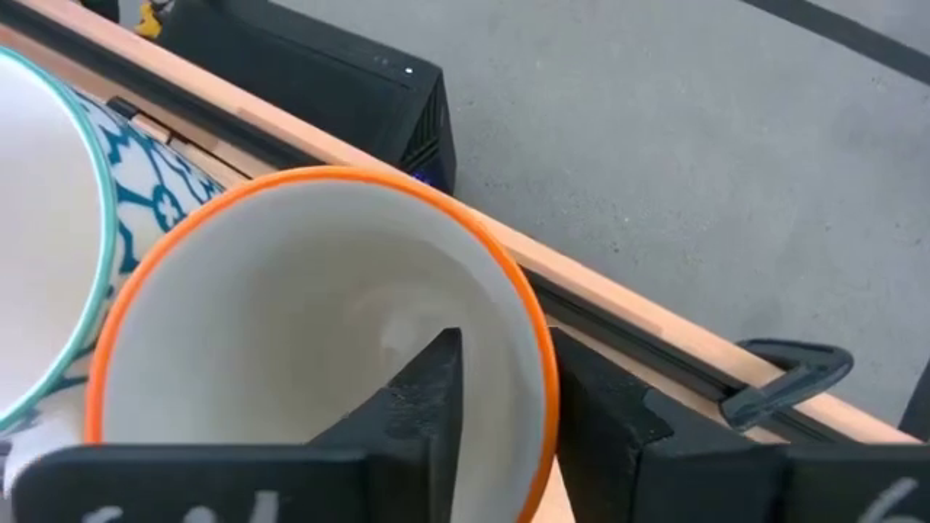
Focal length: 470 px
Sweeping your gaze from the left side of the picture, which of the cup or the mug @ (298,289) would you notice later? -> the mug
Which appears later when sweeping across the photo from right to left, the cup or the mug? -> the cup
